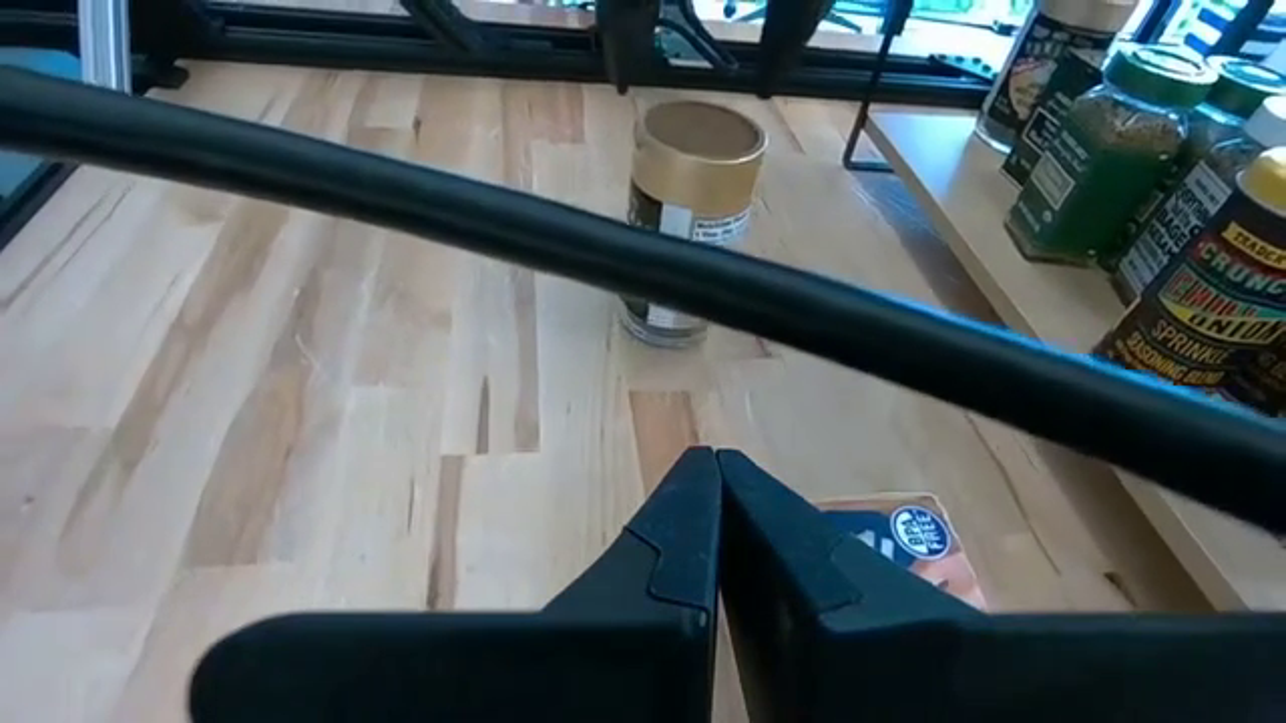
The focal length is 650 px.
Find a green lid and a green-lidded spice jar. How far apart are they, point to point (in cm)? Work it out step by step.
Green lid: pixel (1158, 73), depth ~ 30.8 cm
Green-lidded spice jar: pixel (1110, 153), depth ~ 32.4 cm
Gap in the image plane ~ 3.5 cm
Depth gap = 32.4 - 30.8 = 1.6 cm
Total distance = sqrt(gap in the image plane**2 + depth gap**2) = sqrt(3.5**2 + 1.6**2) = 3.8 cm
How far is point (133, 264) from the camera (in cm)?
34.5
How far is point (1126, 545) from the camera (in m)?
0.298
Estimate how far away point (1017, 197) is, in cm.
42.7
